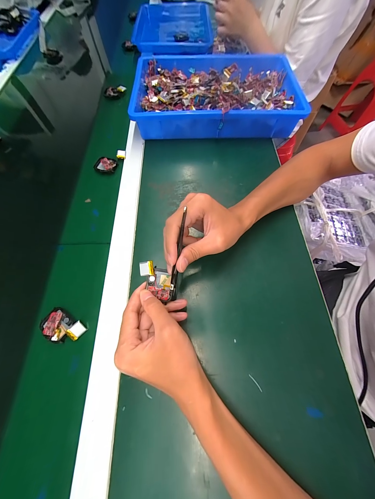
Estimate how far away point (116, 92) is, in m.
0.499
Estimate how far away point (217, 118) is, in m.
0.413
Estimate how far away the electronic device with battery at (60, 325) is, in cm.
26.7
